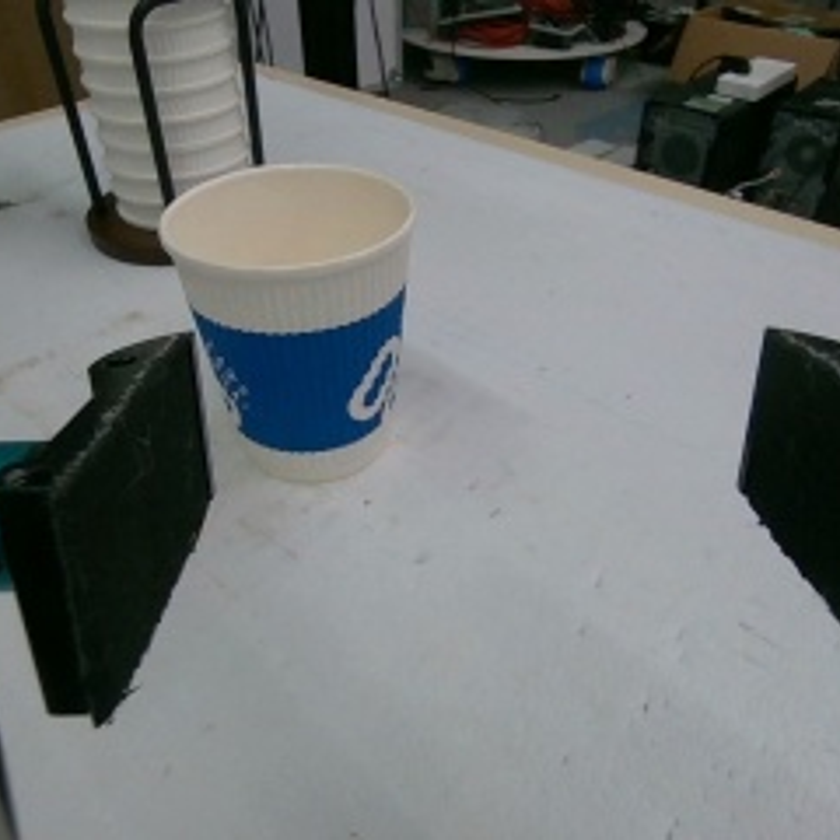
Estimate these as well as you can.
What distance is the blue-and-white paper cup at [285, 236] from the camera at? Tell me briefly. -> Depth: 0.271m.
Before the grasp: does the blue-and-white paper cup at [285, 236] fit within a 0.043m grip aperture? -> Nope
Please, the length of the blue-and-white paper cup at [285, 236]? Tell me briefly. -> Around 0.109m long.
